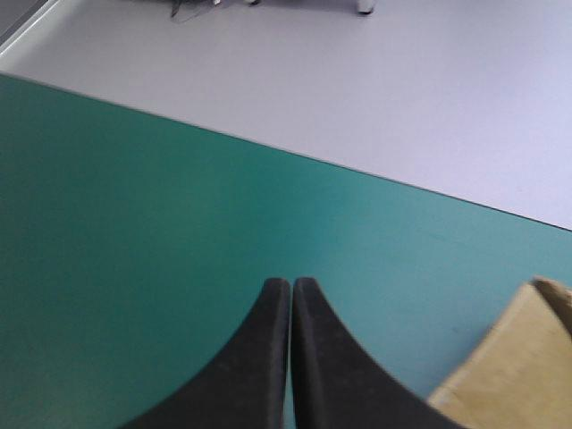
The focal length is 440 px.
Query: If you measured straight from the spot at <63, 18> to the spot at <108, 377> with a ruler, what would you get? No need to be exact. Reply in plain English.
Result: Roughly 0.70 m.
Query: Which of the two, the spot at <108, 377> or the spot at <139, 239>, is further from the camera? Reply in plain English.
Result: The farther one is the spot at <139, 239>.
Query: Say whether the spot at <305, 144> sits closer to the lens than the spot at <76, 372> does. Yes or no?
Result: no
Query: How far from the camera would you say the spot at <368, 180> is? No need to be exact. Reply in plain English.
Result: It's about 0.53 m away.
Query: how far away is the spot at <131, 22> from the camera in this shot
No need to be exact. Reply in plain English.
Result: Somewhere near 0.80 m.
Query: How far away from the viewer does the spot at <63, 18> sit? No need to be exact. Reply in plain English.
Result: 0.84 m or so.
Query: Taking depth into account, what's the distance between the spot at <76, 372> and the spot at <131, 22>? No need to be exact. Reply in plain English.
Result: Estimated: 0.61 m.
